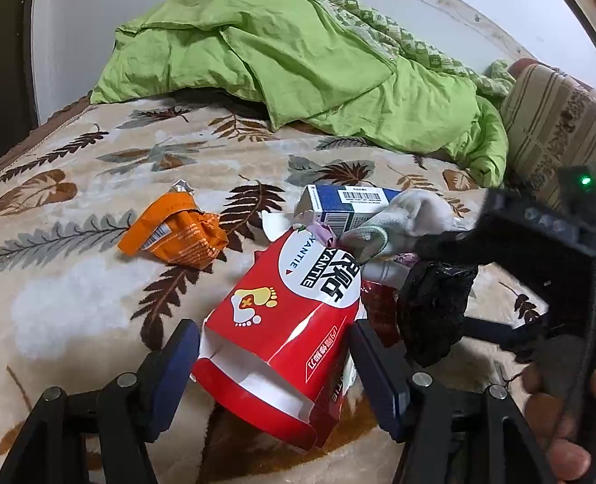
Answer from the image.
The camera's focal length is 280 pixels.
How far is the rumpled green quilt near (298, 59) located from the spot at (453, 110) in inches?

15.7 inches

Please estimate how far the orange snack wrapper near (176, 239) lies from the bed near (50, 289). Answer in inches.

4.7 inches

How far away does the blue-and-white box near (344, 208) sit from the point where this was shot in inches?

9.2 inches

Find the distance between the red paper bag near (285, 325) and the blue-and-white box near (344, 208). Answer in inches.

6.0 inches

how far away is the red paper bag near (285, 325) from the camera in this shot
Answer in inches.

4.0 inches

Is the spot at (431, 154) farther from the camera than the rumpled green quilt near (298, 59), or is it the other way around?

The spot at (431, 154)

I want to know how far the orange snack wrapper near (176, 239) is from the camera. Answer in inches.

7.5 inches

